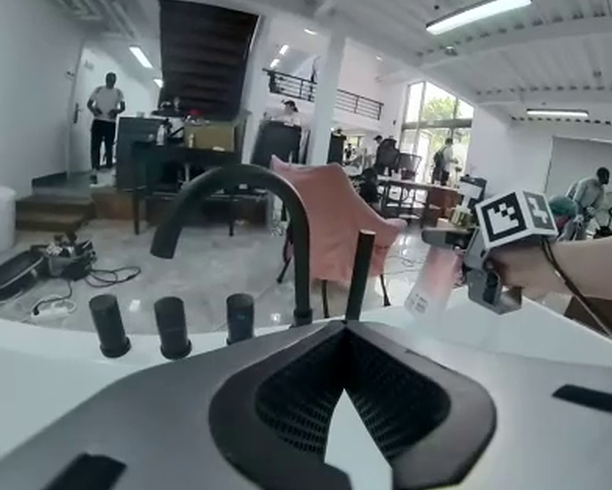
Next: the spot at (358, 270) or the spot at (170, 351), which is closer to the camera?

spot at (170, 351)

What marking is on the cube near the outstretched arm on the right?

The cube has a blocky black-and-white square pattern, like a fiducial marker.

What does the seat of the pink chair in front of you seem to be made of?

It seems to be made of fabric.

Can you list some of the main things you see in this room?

I can see a curved black faucet, three short black cylinders, a pink chair, dark tables, several people, a staircase and a hand-held device with a marker cube.

